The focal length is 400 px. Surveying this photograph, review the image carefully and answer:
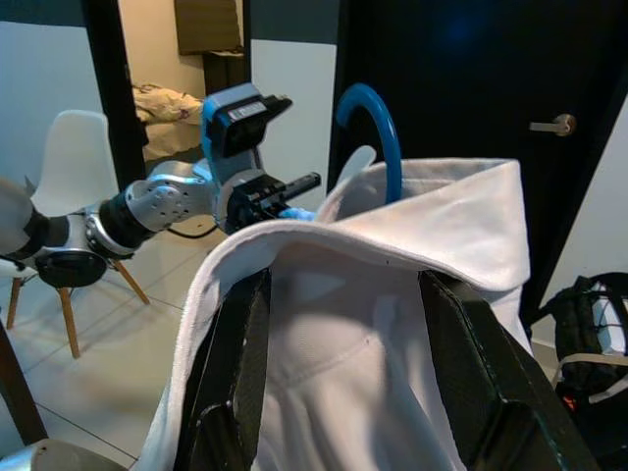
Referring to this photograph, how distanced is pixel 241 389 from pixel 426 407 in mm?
56

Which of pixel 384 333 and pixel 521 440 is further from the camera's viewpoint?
pixel 384 333

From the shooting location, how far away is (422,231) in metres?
0.102

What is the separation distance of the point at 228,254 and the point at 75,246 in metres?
0.401

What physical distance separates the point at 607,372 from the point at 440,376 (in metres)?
0.647

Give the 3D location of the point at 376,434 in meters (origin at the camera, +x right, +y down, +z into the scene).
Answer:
(0.016, 0.053, 0.101)

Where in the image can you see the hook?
(390, 143)

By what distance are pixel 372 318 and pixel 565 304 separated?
77.3cm

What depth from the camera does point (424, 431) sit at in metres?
0.099

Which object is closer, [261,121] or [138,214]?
[261,121]

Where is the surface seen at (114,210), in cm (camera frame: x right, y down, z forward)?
(-21.3, -1.7, 42.2)

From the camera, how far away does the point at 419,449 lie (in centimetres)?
9.8

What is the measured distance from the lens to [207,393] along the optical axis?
0.067 meters

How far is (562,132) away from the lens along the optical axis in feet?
3.311

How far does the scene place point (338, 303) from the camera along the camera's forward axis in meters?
0.110

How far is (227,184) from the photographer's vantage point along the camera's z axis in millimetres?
339

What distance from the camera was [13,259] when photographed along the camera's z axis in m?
0.376

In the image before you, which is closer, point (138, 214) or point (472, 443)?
point (472, 443)
